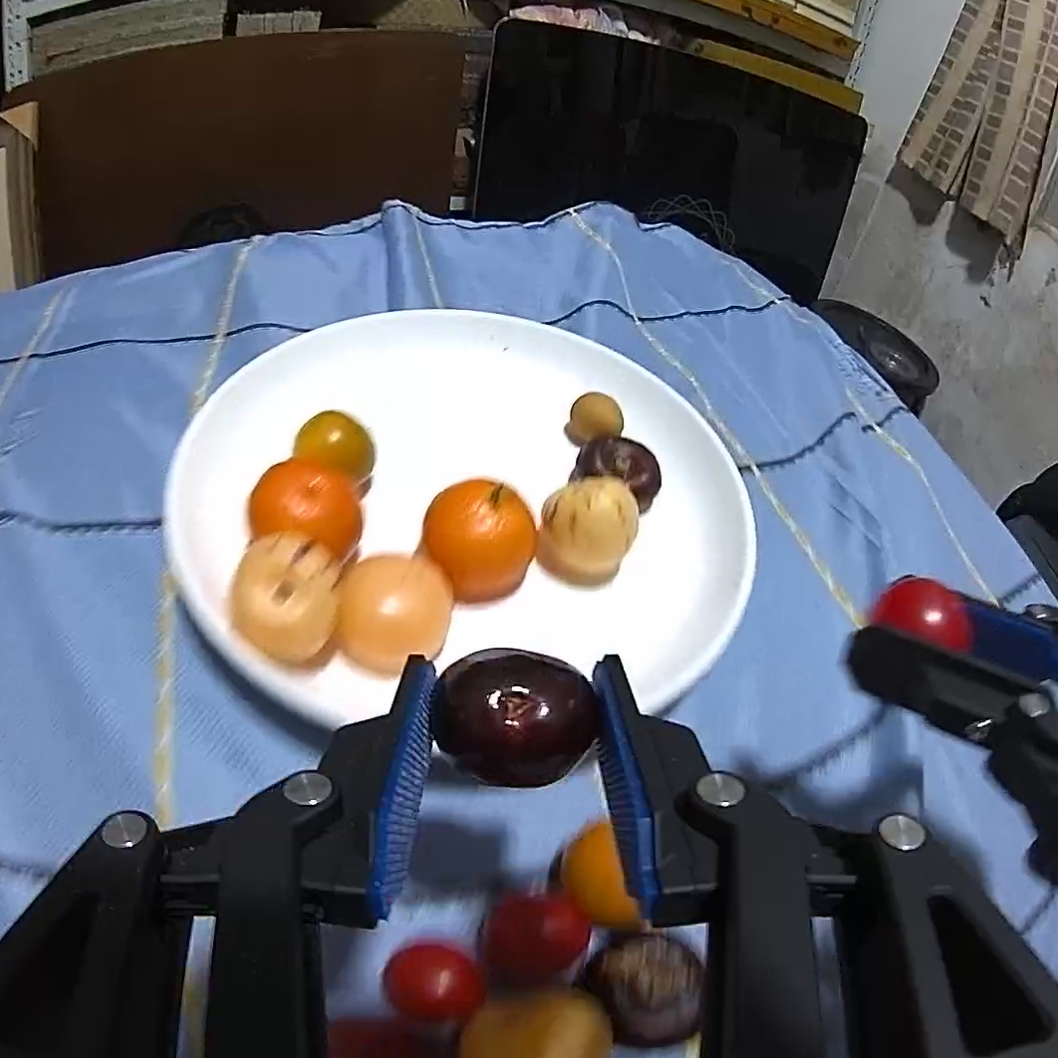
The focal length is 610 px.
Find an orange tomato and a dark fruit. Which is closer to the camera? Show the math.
Orange tomato: pixel (478, 530), depth ≈ 22.7 cm
Dark fruit: pixel (511, 714), depth ≈ 10.3 cm
Comparison: 10.3 < 22.7
Closer: dark fruit
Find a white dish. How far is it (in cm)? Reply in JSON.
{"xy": [456, 396], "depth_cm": 33.2}
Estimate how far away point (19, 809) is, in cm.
15.4
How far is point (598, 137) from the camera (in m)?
1.025
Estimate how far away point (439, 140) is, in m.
1.024
